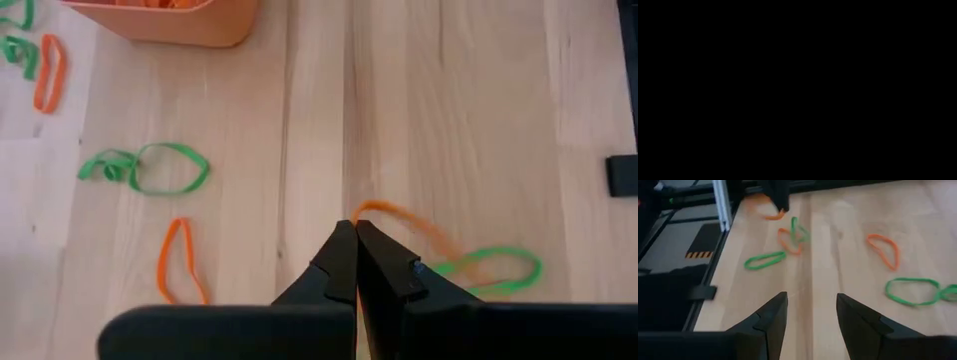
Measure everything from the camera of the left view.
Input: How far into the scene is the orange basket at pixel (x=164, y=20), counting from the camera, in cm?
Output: 22.7 cm
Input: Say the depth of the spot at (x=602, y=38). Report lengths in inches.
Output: 8.4 in
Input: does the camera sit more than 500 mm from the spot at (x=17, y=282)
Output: nope
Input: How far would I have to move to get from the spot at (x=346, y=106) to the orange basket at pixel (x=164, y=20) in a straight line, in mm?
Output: 144 mm
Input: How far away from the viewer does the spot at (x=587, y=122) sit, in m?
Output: 0.207 m
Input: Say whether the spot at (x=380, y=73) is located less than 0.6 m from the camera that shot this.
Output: yep
